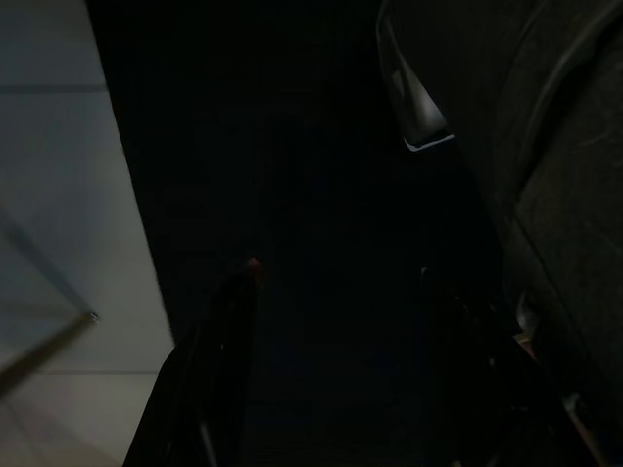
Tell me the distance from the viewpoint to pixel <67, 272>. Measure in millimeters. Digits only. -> 784
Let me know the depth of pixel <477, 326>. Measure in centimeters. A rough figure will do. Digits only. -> 8
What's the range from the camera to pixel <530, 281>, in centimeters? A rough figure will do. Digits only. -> 8
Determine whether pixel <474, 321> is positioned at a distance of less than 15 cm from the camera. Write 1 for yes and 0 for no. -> 1
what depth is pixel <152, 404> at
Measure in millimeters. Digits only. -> 64
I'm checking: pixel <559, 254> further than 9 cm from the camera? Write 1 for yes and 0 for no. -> 0
